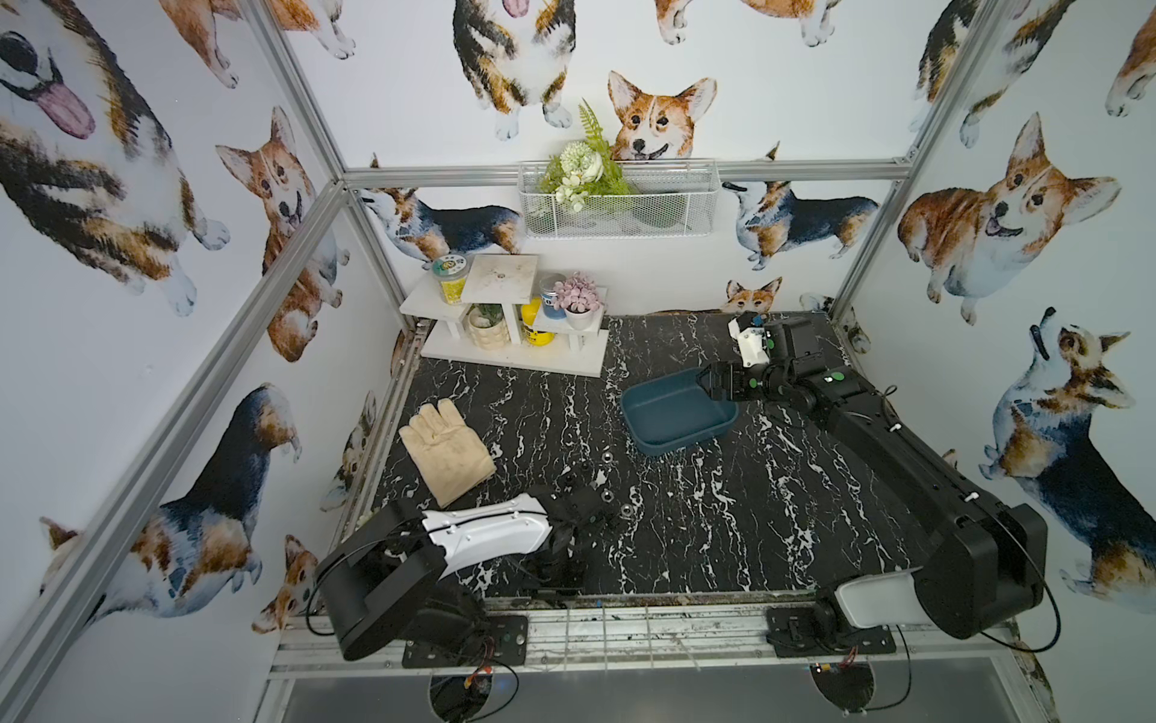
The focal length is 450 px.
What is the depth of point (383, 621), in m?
0.421
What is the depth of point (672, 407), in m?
1.059
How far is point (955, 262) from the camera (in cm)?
86.9
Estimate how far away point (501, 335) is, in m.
1.125
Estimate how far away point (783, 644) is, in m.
0.740
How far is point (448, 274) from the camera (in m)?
0.992
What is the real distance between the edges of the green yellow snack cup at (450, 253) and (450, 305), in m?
0.118
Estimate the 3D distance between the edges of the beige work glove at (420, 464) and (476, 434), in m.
0.129
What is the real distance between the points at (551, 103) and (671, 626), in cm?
97.4
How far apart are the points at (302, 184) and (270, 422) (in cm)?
44.2
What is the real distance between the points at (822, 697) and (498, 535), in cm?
58.8
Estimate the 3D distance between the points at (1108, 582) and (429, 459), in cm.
111.8
